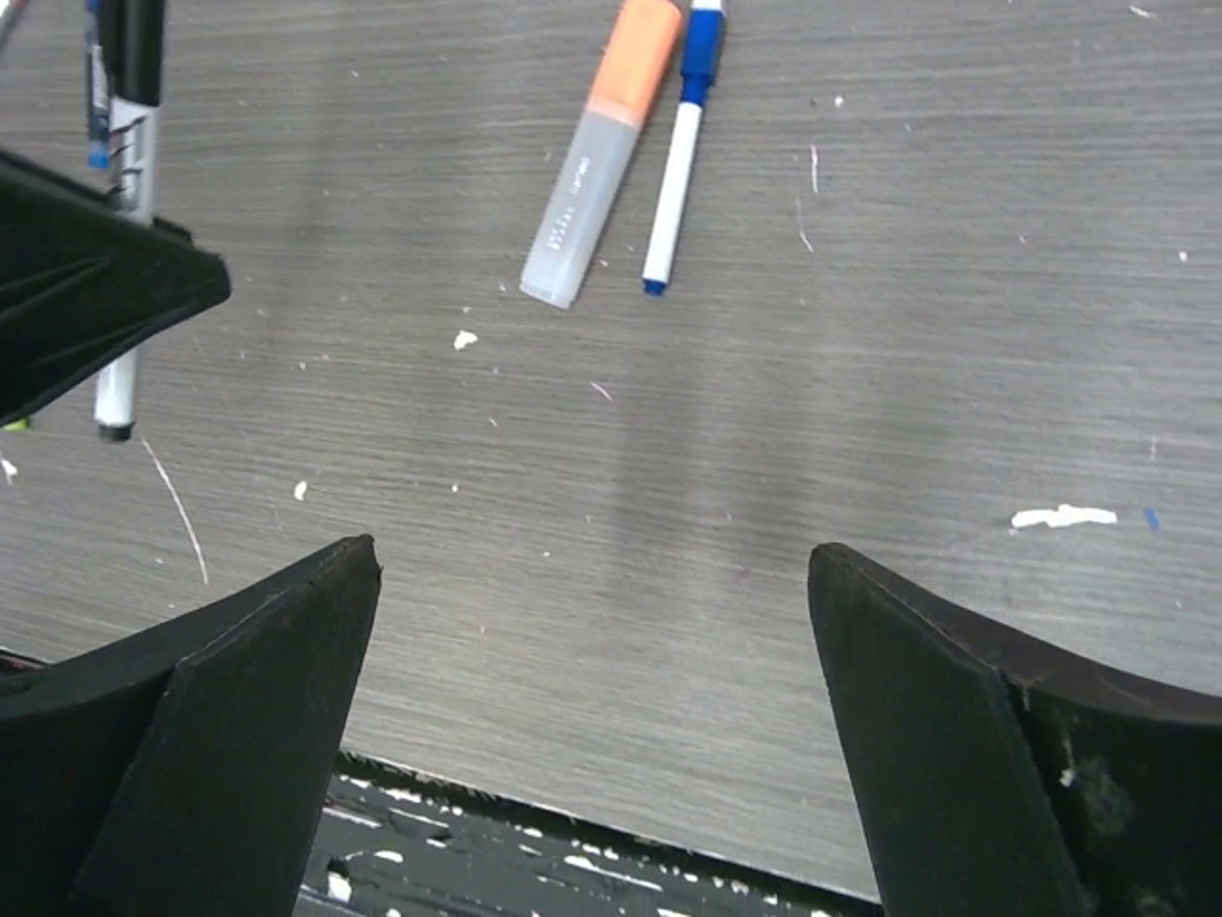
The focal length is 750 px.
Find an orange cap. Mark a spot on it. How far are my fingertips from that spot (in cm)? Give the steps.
Where the fingertips would meet: pixel (589, 557), depth: about 14.9 cm
Orange cap: pixel (634, 58), depth: about 27.4 cm
Forward = object depth - fingertip depth = 27.4 - 14.9 = 12.5 cm
Right of the fingertips: about 1.5 cm
Down from the fingertips: about -16.8 cm
Distance = sqrt(forward^2 + right^2 + down^2) = sqrt(12.5^2 + 1.5^2 + (-16.8)^2) = 21.0 cm
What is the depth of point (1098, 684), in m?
0.076
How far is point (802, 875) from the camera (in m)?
0.283
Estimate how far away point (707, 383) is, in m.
0.288
